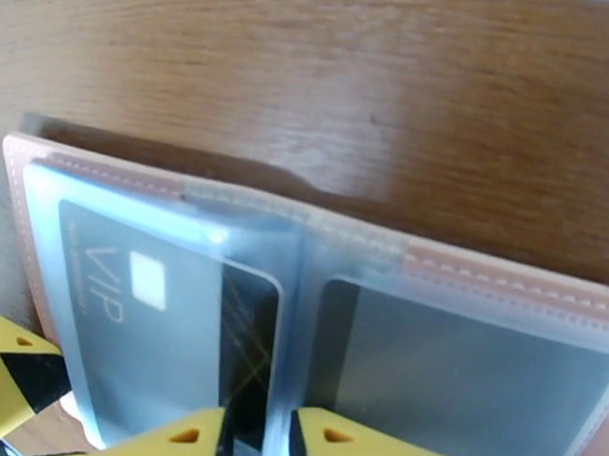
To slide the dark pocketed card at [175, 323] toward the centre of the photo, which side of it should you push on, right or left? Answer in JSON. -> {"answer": "left"}
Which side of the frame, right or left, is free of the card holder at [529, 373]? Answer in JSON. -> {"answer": "left"}
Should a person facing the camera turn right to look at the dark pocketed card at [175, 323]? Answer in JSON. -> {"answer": "yes"}
